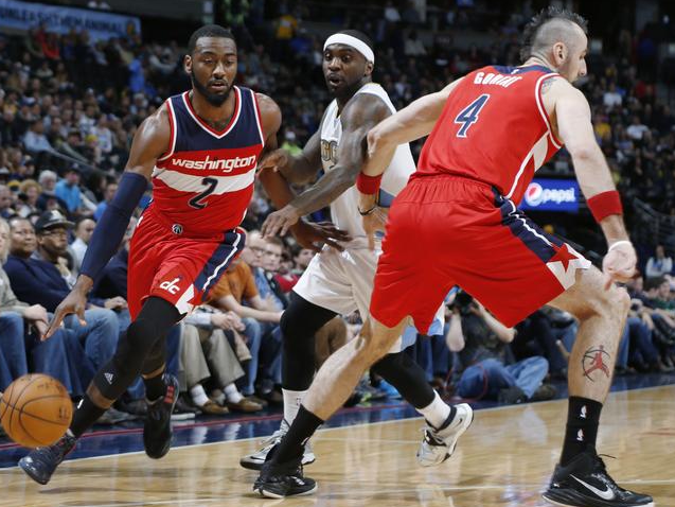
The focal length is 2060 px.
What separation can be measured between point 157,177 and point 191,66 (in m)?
0.56

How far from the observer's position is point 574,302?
311 inches

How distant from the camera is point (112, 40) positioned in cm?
3587

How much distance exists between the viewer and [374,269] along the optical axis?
10016 mm

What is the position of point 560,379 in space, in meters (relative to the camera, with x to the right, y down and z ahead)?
(2.43, 1.37, 22.49)

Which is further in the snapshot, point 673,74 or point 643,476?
point 673,74

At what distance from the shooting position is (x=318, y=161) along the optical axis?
34.4 ft

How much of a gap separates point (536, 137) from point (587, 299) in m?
0.65

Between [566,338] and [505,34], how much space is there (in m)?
30.3

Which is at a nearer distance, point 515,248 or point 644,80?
point 515,248

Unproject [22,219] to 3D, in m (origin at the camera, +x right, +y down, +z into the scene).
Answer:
(-2.20, -0.24, 14.43)

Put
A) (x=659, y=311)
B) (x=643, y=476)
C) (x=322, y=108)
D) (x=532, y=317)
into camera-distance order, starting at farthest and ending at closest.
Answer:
(x=322, y=108) → (x=659, y=311) → (x=532, y=317) → (x=643, y=476)

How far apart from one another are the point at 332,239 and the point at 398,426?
13.1 feet

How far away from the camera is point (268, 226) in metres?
8.77

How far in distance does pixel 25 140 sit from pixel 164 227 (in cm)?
1756

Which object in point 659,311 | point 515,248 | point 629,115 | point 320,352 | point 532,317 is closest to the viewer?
point 515,248

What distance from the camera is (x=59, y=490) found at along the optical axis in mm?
8889

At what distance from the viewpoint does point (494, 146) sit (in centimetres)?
786

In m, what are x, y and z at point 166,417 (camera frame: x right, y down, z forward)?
(-0.83, 0.80, 10.08)

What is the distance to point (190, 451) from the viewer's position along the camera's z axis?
1135 cm

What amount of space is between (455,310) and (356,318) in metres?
0.92

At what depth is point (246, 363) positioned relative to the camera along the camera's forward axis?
54.0 feet

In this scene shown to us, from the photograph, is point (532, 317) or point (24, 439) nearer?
point (24, 439)
